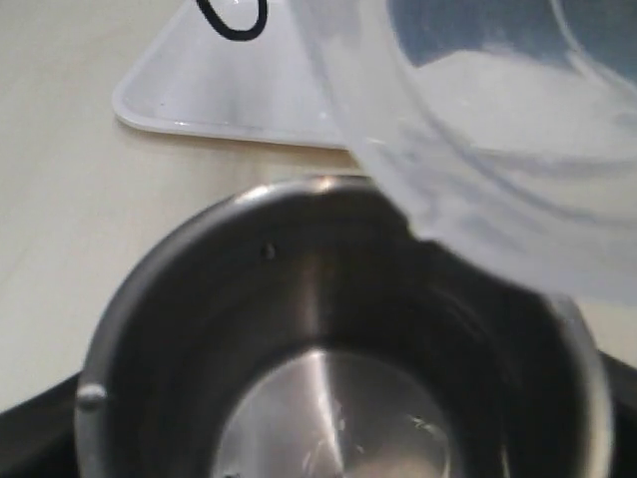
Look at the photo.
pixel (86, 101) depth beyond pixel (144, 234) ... 2.4 inches
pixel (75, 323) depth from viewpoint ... 6.7 inches
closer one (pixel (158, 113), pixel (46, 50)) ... pixel (158, 113)
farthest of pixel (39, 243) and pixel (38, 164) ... pixel (38, 164)
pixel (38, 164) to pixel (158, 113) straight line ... 2.4 inches
